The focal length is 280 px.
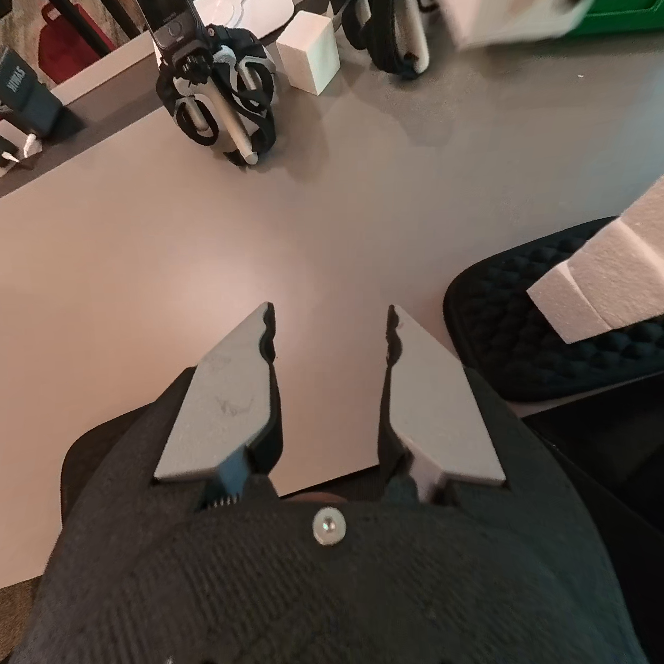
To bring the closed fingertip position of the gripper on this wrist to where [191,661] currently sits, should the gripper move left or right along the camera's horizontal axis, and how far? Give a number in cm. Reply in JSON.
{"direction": "left", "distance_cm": 1.8}

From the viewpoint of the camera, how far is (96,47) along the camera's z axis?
4.667 ft

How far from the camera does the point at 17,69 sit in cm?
41.5

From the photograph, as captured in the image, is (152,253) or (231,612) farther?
(152,253)

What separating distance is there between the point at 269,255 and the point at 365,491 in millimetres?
259

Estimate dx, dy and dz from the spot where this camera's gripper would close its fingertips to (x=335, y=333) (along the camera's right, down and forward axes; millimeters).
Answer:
(4, 17, 128)

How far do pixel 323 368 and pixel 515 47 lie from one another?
0.406m

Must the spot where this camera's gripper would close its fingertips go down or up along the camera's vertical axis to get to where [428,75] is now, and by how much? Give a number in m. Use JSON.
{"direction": "up", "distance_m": 0.283}

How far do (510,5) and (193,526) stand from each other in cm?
23.5

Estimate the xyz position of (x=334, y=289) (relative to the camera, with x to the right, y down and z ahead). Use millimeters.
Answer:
(3, -44, 290)

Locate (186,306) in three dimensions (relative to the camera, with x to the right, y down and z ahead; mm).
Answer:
(-172, -30, 330)

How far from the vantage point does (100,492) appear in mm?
58

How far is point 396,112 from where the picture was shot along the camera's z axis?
1.057 feet

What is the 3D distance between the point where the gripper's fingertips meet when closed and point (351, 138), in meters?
0.277

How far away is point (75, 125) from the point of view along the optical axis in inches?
18.41

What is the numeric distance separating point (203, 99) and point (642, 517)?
0.639 meters

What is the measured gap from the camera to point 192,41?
0.242 metres

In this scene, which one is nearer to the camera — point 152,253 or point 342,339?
point 342,339

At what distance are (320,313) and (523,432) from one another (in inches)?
9.07

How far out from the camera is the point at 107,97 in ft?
1.522

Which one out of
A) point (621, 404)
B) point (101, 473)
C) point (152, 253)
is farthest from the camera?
point (152, 253)

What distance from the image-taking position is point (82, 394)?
33.5cm

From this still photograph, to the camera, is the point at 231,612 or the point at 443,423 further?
the point at 443,423

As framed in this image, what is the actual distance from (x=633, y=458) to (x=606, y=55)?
0.378 meters

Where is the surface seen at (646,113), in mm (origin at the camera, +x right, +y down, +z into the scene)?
(289, -201, 256)

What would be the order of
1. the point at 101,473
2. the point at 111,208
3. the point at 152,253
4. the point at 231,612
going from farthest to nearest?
the point at 111,208, the point at 152,253, the point at 101,473, the point at 231,612

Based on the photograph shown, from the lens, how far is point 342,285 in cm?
29.0
